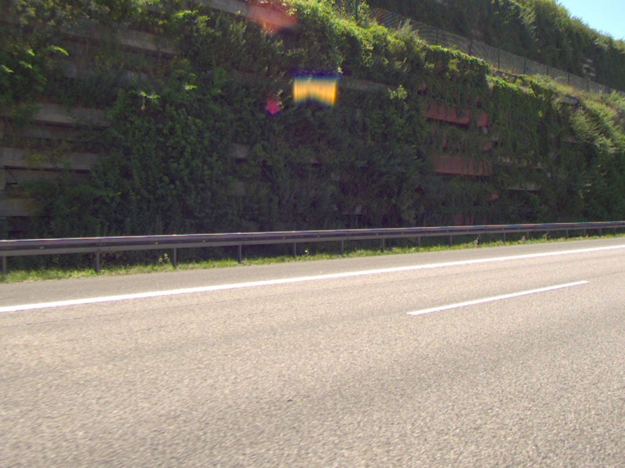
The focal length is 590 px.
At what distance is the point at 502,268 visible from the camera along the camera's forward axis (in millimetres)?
14062

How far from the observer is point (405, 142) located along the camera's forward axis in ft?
82.5

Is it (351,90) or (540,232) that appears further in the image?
(540,232)

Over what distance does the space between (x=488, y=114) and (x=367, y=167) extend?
35.0 ft

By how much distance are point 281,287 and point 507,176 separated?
2328 centimetres

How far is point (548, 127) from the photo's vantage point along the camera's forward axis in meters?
34.9

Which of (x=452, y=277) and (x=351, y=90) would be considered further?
(x=351, y=90)

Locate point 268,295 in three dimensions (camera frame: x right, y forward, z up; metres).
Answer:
(-0.72, 9.60, -0.96)

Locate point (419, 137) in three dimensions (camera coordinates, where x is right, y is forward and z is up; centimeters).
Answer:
(465, 2595, 403)

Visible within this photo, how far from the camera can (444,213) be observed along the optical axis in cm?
2615

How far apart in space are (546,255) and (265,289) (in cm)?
1072

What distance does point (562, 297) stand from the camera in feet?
32.4

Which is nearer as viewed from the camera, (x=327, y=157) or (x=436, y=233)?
(x=327, y=157)

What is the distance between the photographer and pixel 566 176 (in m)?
35.3

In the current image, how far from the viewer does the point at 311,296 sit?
9418mm

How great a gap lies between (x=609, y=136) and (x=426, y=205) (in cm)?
1908

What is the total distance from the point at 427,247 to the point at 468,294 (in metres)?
10.3

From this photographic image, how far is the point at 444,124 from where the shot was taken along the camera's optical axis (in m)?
28.2

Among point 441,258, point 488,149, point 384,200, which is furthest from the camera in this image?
point 488,149

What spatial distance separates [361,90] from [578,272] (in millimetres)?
12335

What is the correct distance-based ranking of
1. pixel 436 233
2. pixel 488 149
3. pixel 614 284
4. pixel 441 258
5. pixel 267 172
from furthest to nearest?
pixel 488 149 > pixel 436 233 > pixel 267 172 > pixel 441 258 > pixel 614 284

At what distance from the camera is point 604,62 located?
5631cm

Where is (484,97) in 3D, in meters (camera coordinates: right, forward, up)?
(8.85, 30.90, 6.80)
